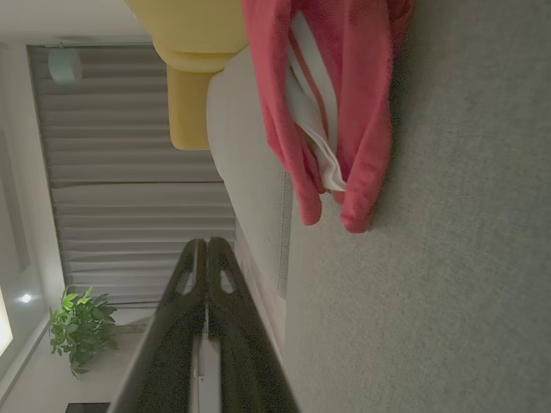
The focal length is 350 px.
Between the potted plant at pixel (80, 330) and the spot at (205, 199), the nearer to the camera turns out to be the potted plant at pixel (80, 330).
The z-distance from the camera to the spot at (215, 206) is 13 ft.
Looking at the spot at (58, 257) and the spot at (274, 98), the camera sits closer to the spot at (274, 98).
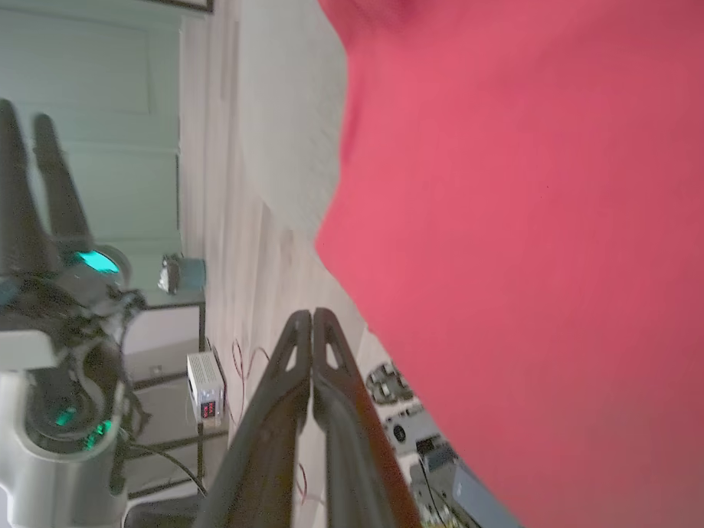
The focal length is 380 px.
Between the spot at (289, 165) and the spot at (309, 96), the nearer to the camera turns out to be the spot at (309, 96).
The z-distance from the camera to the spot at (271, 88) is 1 ft.
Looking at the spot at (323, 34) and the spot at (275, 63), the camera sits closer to the spot at (323, 34).
